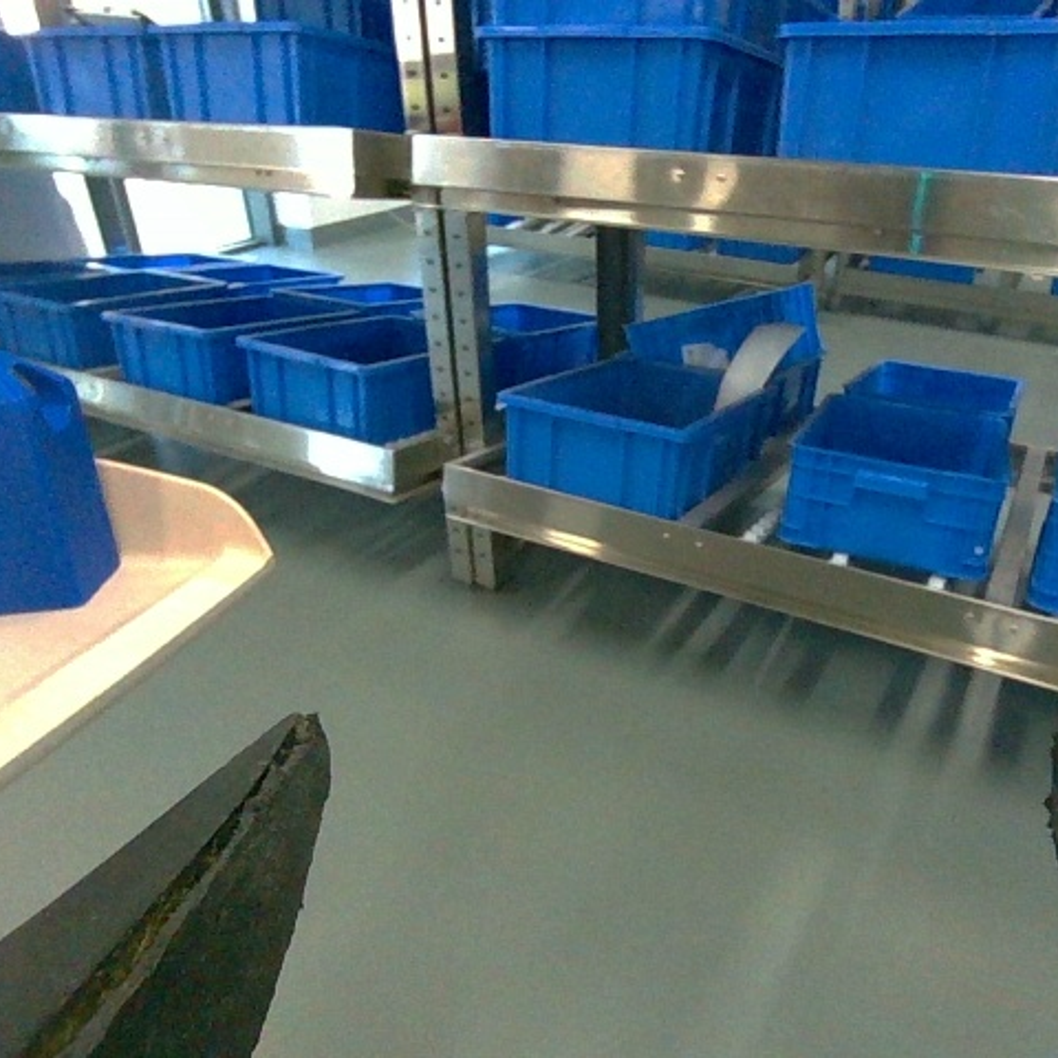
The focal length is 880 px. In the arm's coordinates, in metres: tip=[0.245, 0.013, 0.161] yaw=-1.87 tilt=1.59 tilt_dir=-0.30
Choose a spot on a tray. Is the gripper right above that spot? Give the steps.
Tray: at (34, 682)
Going straight down, the gripper lands: below the image
Gap right in the image ≈ -0.186 m
Gap up in the image ≈ 0.136 m
Image right, in the arm's axes = (cos(yaw), sin(yaw)) = (cos(-1.87), sin(-1.87)) = (-0.295, -0.956)
Image up, in the arm's axes = (-sin(yaw), cos(yaw)) = (0.956, -0.295)
Move = gap right * image right + gap up * image up = -0.186 * (-0.295, -0.956) + 0.136 * (0.956, -0.295) = (0.185, 0.138) m
Goal = tip + move = (0.245, 0.013) + (0.185, 0.138) = (0.430, 0.151) m
Distance to move = sqrt(0.185^2 + 0.138^2) = 0.231 m
Lined up (within 0.02 m)? 0.231 >= 0.02, so no
